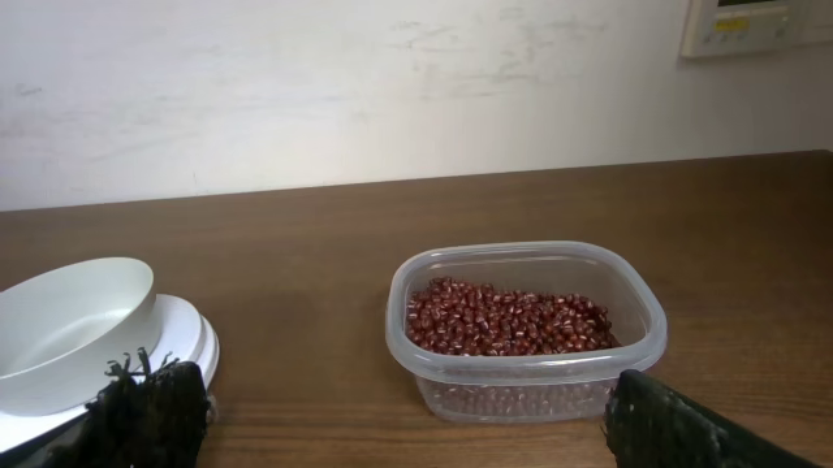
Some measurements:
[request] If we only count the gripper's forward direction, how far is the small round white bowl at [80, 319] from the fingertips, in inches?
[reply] 7.7 inches.
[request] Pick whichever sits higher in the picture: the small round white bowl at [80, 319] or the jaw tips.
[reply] The small round white bowl at [80, 319].
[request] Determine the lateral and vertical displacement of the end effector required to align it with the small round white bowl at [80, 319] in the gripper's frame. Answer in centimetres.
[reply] Left 26.2 centimetres; down 12.6 centimetres.
